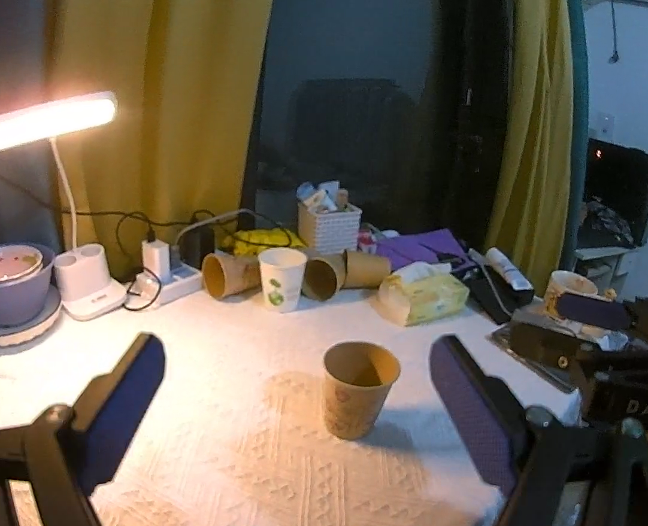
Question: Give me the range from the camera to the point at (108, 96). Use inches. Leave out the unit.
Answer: 12.4

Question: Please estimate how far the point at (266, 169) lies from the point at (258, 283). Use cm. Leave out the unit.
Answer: 27.8

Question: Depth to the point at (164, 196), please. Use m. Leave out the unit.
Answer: 0.547

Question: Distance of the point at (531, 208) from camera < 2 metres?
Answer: Yes

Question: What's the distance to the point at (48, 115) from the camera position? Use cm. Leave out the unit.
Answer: 27.4

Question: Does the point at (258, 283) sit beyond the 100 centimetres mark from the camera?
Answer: No

